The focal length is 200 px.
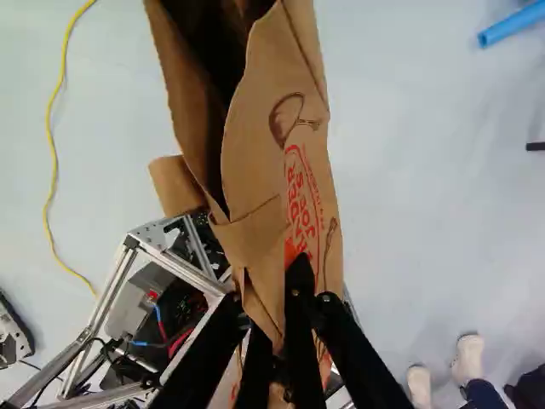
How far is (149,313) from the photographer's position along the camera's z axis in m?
0.457

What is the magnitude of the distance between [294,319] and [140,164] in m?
1.007

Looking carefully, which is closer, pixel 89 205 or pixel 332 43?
pixel 332 43

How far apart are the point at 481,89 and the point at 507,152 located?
26.5cm

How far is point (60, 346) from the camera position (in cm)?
117.7

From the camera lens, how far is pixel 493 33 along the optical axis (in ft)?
2.017

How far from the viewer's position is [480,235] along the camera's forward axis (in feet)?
2.767

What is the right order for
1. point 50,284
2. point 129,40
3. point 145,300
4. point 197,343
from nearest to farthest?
1. point 197,343
2. point 145,300
3. point 129,40
4. point 50,284

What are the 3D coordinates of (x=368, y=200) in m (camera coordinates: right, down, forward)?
(0.364, -0.049, 0.843)

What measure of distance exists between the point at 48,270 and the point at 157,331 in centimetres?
109.6

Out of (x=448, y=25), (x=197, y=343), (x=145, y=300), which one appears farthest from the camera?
(x=448, y=25)

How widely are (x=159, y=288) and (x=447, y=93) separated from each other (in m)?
1.086

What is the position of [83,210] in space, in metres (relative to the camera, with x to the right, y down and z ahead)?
(-0.925, -0.008, 0.940)

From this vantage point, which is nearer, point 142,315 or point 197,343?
point 197,343

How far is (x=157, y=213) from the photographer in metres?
0.928

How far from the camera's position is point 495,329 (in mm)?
965

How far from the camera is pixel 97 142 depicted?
85.3 centimetres

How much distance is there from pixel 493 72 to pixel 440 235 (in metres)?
0.624

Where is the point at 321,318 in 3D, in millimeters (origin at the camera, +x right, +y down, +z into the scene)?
(24, 62, 118)

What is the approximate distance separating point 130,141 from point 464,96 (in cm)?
130.0

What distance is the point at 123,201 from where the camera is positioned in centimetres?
91.7

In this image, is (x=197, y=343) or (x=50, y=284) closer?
(x=197, y=343)

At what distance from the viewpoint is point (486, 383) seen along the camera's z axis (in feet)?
2.838
